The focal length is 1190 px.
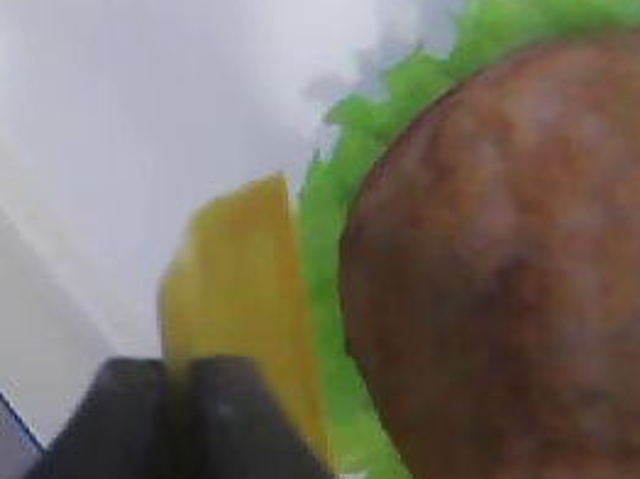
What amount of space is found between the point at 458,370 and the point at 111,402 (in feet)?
0.305

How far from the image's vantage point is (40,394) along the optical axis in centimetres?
24.6

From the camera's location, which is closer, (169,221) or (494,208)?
(494,208)

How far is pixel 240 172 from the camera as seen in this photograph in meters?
0.242

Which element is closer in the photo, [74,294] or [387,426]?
[387,426]

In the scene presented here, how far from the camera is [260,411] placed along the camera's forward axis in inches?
4.07

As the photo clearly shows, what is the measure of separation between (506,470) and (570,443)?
0.011m

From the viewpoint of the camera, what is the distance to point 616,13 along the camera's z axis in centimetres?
18.9

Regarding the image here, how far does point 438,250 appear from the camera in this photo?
0.612 ft

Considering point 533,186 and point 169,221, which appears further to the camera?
point 169,221

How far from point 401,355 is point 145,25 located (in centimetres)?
9.6

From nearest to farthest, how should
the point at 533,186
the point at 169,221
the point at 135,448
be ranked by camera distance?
the point at 135,448, the point at 533,186, the point at 169,221

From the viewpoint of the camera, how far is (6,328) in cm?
25.0

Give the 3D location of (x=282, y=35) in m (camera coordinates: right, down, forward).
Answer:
(-0.007, -0.040, 0.235)

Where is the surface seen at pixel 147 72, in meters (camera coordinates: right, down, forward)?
(-0.036, -0.035, 0.247)

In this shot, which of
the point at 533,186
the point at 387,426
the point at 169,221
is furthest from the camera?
the point at 169,221

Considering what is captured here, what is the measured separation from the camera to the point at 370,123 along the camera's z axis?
0.679ft

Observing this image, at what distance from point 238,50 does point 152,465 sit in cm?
15.3

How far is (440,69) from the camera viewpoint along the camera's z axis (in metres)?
0.200

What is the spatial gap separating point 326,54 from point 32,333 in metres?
0.087

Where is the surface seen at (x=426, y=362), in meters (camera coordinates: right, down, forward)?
(0.016, 0.019, 0.190)

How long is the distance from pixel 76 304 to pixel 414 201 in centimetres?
10.2

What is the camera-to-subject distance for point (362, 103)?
0.681 ft
